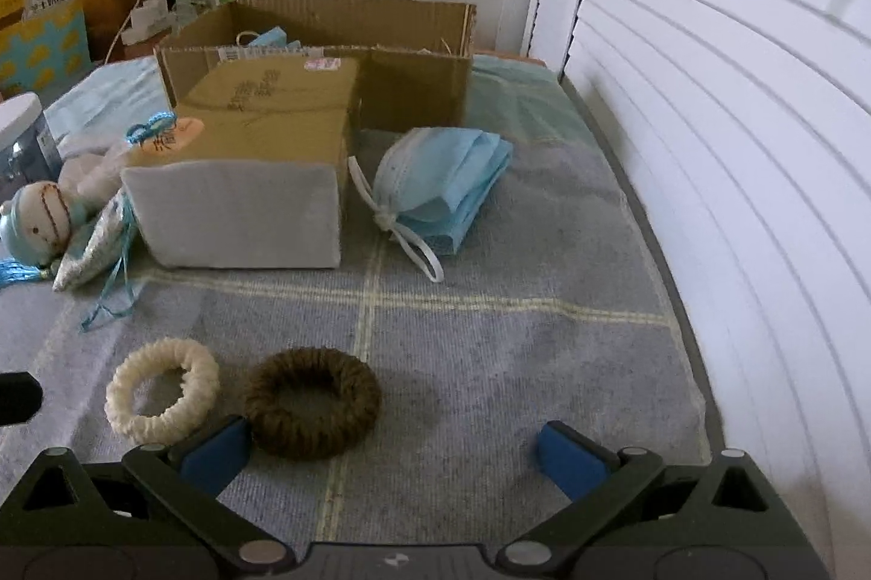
If you counted objects on each side of the photo's vertical midline, which side's count, left or right, would leave out the cardboard box seen at x=242, y=186? Return JSON.

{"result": "right"}

Sliding the camera sideways to get the brown scrunchie out of the shot quickest, which way should it move, right or left? Return JSON.

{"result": "right"}

If the camera pans left, does the brown scrunchie leave the frame earlier or later than whatever is at the centre right now? Return JSON.

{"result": "later"}

